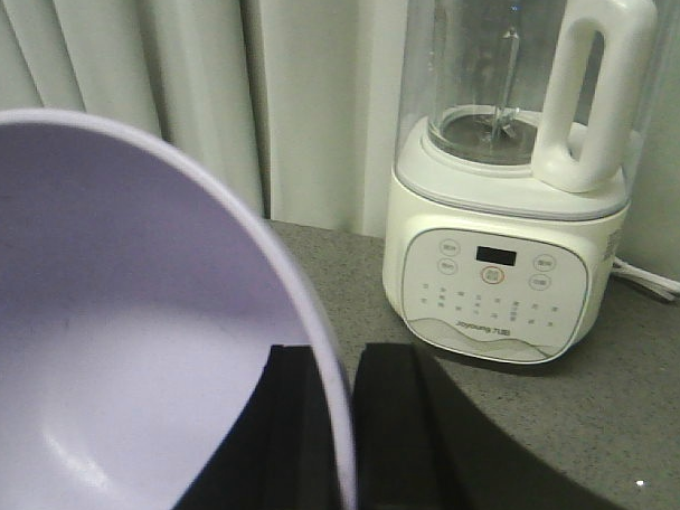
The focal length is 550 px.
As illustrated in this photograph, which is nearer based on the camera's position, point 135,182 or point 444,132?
point 135,182

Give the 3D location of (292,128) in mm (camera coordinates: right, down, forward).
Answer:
(-54, -146, 636)

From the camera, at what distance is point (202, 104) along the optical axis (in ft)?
2.18

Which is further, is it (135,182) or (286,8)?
(286,8)

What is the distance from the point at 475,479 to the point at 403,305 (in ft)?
1.40

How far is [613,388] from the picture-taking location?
19.43 inches

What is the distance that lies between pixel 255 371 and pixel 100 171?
64mm

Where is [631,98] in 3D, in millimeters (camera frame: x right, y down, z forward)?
(201, -108, 381)

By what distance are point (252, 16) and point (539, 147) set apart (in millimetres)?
341

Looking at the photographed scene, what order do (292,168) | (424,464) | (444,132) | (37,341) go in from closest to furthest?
(424,464) < (37,341) < (444,132) < (292,168)

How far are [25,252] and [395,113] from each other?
0.48m

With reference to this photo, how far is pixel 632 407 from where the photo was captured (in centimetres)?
47.8

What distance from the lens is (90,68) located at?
2.185 ft

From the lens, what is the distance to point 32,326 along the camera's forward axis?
0.16m

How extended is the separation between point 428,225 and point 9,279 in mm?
333

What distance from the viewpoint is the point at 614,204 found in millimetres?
426

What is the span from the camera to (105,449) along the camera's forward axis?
0.17 meters

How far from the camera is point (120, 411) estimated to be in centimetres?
16.5

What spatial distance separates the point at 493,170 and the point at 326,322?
1.263 feet

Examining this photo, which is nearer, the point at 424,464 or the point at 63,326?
the point at 424,464

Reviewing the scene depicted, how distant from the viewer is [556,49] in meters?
0.40

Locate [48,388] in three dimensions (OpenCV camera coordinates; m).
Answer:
(-0.084, 0.039, 0.165)

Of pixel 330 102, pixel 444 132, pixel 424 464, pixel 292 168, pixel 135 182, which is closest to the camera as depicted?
pixel 424 464
